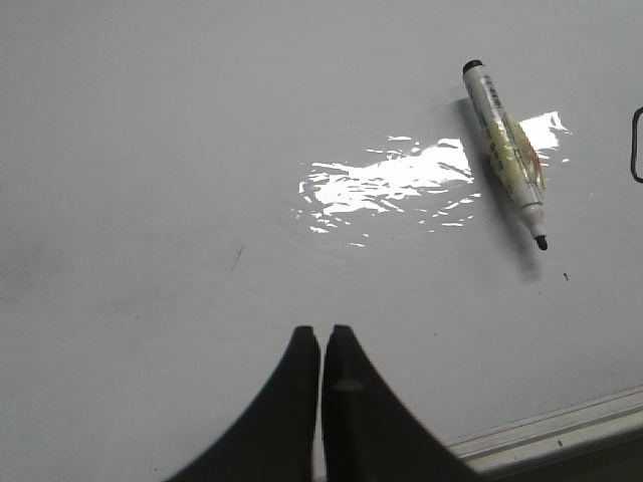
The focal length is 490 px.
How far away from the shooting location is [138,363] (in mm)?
288

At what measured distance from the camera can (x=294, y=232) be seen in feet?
1.027

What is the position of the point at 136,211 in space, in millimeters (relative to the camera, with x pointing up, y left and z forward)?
(6, 124, 330)

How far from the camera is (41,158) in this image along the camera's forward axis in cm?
35.5

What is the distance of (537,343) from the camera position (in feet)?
0.886

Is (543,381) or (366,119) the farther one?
(366,119)

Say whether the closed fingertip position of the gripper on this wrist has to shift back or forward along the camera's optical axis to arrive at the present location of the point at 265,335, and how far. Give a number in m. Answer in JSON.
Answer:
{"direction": "forward", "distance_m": 0.171}

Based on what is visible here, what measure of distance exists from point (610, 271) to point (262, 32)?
292 millimetres

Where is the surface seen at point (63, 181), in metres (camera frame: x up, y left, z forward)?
(0.027, 0.179, 0.345)

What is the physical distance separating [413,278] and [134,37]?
290 millimetres

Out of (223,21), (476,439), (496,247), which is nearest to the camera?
(476,439)

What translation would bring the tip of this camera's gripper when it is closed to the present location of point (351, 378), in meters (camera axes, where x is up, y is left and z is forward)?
(0.005, -0.006, -0.028)

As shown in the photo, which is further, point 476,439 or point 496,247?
point 496,247

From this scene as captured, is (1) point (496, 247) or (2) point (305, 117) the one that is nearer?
(1) point (496, 247)

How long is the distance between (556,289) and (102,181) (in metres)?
0.297

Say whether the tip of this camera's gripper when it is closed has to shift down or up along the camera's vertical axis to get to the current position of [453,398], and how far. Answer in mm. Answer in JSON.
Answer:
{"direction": "down", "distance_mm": 61}

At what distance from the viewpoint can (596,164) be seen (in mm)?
311

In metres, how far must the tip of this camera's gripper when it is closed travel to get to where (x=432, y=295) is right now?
0.183

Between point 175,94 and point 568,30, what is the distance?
11.32 inches

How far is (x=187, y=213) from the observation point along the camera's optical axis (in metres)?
0.326

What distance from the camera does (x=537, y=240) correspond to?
28.7 cm

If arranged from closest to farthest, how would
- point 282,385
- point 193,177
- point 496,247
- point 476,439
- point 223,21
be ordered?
1. point 282,385
2. point 476,439
3. point 496,247
4. point 193,177
5. point 223,21

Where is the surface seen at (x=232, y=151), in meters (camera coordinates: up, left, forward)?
(0.049, 0.062, 0.344)

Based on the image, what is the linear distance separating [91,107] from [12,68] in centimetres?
8.4

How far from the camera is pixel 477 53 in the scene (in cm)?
35.7

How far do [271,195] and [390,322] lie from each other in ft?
0.370

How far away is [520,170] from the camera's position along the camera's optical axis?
0.963 feet
